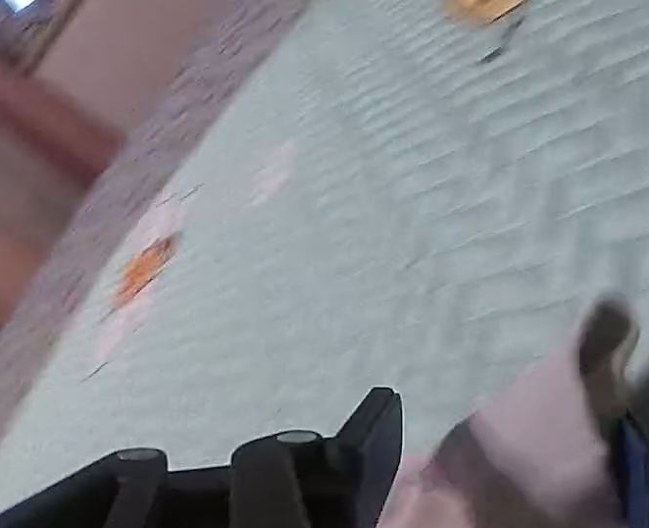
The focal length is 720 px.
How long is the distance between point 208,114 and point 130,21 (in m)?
1.742

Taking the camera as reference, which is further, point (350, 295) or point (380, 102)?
point (380, 102)

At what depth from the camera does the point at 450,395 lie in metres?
0.182

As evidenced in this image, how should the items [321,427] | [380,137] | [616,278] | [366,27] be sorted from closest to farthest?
[616,278], [321,427], [380,137], [366,27]

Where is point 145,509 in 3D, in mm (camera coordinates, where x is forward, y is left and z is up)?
(80, 22, -28)

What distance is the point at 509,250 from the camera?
0.196 metres

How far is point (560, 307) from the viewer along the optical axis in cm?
16.6

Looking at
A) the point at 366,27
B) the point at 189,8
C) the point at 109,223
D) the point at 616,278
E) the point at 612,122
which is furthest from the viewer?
the point at 189,8

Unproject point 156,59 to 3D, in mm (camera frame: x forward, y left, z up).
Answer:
(2348, 584, 663)

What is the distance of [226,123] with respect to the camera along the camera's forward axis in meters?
0.634

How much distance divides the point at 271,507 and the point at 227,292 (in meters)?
0.297

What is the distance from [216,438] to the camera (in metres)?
0.290

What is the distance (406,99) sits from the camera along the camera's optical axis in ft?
1.059

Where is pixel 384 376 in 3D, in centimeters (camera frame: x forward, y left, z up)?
(21.3, -1.7, -3.3)

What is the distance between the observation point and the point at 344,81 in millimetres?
419

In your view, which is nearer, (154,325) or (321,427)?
(321,427)

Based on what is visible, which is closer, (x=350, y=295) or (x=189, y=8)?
(x=350, y=295)

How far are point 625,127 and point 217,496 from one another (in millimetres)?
149

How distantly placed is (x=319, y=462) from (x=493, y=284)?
107mm

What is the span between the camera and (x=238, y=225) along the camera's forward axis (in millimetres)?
426

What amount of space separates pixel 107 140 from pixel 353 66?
2.121 m

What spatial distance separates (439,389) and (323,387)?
0.061 metres

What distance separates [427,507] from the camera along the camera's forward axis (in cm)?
14.7
